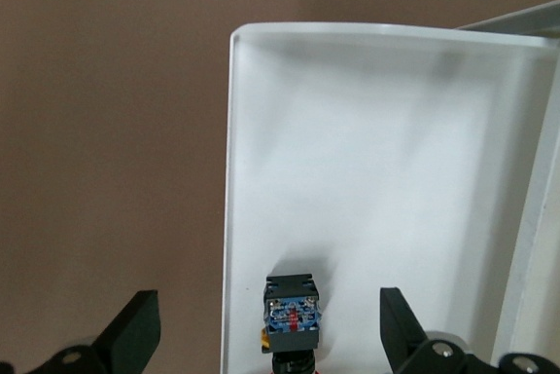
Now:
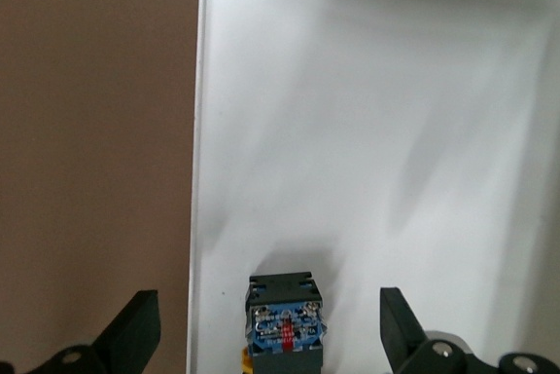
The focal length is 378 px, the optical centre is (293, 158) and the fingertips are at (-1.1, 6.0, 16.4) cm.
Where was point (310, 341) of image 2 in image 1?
[310, 324]
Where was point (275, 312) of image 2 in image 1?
[284, 303]
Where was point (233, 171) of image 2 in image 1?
[254, 202]
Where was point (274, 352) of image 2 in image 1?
[284, 331]
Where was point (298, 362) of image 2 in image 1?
[301, 339]
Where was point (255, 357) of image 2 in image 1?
[270, 335]
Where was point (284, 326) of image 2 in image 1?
[291, 313]
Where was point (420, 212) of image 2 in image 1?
[396, 228]
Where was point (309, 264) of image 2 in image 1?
[310, 268]
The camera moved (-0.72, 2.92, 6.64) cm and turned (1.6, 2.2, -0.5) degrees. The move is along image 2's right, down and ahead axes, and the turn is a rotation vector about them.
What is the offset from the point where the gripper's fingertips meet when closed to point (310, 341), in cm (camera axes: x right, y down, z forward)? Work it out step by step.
Same point in image 1: (310, 324)
Lens distortion: small
Corrected for the turn = (310, 324) rotated by (-1.6, -2.2, 0.5) degrees = (294, 337)
Shift in x = 294 - 310 = -16 px
Pixels from centre = 294 - 293 = 1 px
Depth = (focal length × move right - pixels from centre × move ahead) / shift = (378 × (-0.72) - 1 × 6.64) / (-16) = (-272.16 - 6.64) / (-16) = -278.8 / (-16) = 17.4 cm
Right of the camera = (x - centre x) × depth / focal length = (310 - 293) × 17.4 / 378 = 0.8 cm
Down from the camera = (y - centre y) × depth / focal length = (341 - 158) × 17.4 / 378 = 8.4 cm
Offset = (right, down, depth) - fingertips = (0.8, 8.4, 17.4) - (-1.1, 6.0, 16.4) = (1.9, 2.4, 1.0) cm
Between the fingers? no
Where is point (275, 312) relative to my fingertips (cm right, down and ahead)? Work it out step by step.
Same point in image 1: (284, 303)
Lens distortion: small
Corrected for the turn = (284, 303) rotated by (-1.6, -2.2, 0.5) degrees = (268, 315)
Shift in x = 268 - 275 = -7 px, too small to triangulate
Estimated depth ≈ 17.1 cm
Right of the camera = (x - centre x) × depth / focal length = (275 - 293) × 17.1 / 378 = -0.8 cm
Down from the camera = (y - centre y) × depth / focal length = (312 - 158) × 17.1 / 378 = 7.0 cm
Offset = (right, down, depth) - fingertips = (-0.8, 7.0, 17.1) - (-1.1, 6.0, 16.4) = (0.3, 1.0, 0.7) cm
Between the fingers? maybe
